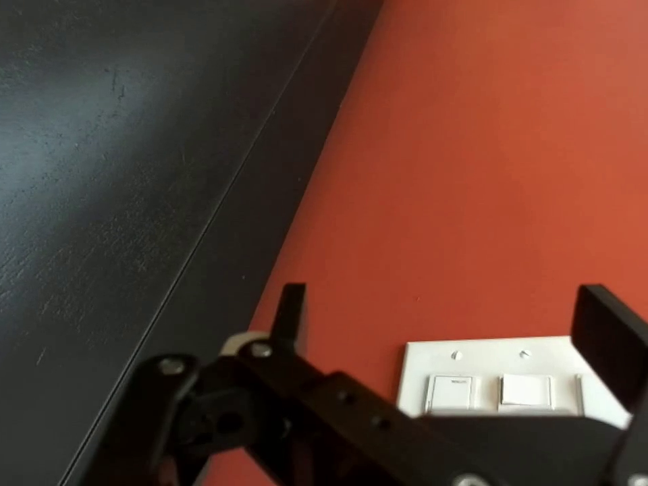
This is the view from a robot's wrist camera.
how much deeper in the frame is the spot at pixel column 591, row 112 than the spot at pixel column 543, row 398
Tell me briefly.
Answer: Roughly 0.122 m farther from the camera.
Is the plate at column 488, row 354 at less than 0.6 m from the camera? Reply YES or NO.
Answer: YES.
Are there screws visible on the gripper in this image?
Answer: Yes, screws are visible on the gripper.
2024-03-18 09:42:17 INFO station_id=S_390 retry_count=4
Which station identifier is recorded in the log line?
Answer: The recorded station identifier is S_390.
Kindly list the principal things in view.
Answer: Gripper, wall, light switches, switch plate, dark panel
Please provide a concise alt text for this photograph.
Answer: A black gripper is positioned in front of a red wall fitted with a white switch plate, beside a dark panel.
